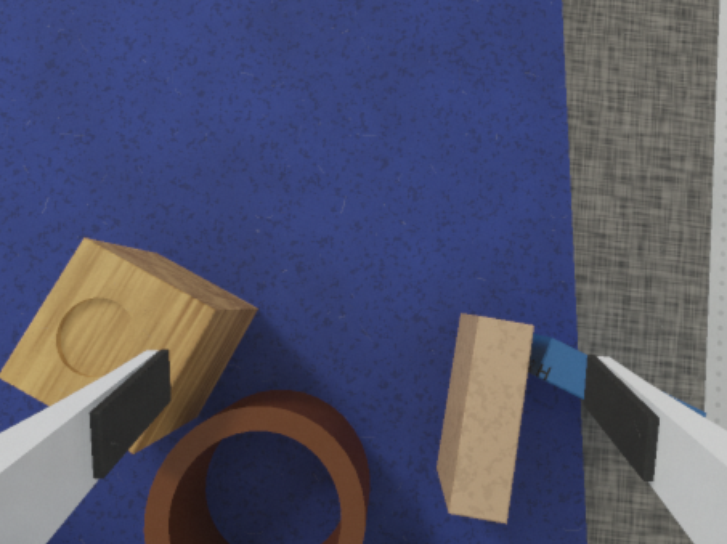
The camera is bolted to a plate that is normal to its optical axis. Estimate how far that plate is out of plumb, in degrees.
86
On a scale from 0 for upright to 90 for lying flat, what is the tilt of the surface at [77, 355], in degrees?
89
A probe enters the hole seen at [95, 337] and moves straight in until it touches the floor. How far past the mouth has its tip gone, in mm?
3
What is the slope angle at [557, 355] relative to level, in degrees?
1
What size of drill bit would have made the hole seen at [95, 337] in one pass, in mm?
32
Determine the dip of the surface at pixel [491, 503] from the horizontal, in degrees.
0
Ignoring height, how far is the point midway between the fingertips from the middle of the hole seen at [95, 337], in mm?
120
